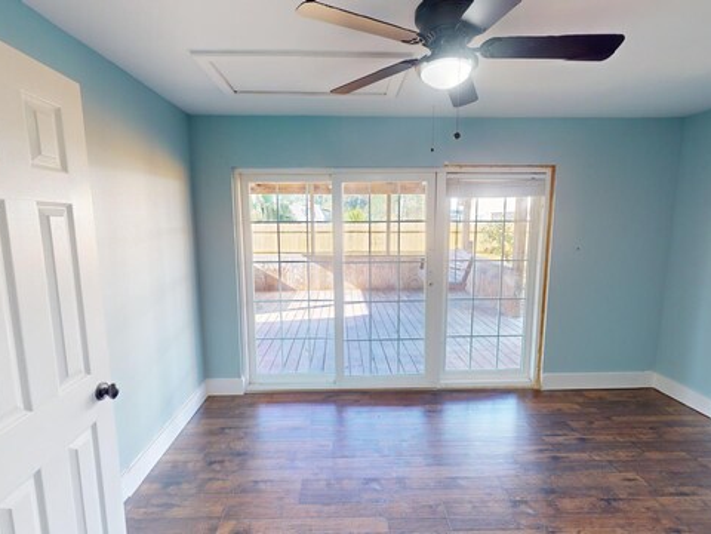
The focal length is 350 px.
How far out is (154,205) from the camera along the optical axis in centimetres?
228

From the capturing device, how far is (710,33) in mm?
1645

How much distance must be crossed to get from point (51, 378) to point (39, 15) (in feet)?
4.84

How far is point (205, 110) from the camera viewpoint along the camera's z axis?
8.77 ft

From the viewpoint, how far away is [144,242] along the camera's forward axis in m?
2.16

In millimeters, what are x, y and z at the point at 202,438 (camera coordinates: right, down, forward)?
(-1109, 1232, 2487)

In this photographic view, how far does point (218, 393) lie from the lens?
10.2ft

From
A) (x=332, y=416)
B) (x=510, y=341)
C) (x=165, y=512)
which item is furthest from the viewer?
(x=510, y=341)

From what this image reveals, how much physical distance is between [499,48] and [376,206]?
1.78 metres

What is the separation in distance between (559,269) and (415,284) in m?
1.26

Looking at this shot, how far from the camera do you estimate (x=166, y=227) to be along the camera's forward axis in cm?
245

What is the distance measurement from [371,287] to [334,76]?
1.74m

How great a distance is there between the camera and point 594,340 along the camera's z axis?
3205 mm

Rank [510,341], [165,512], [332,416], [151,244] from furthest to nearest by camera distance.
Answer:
[510,341] > [332,416] > [151,244] > [165,512]

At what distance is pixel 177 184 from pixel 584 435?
11.5 feet

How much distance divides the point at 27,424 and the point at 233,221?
2.11 metres

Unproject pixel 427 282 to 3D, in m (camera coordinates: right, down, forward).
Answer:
(0.63, 0.14, 3.12)

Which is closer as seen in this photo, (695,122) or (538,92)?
(538,92)

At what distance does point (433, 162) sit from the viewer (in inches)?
117

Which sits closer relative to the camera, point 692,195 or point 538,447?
point 538,447

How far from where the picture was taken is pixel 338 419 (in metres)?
2.72

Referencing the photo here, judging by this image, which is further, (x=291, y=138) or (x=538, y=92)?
(x=291, y=138)

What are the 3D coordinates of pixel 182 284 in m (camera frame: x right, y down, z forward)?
(-1.36, 0.13, 2.70)
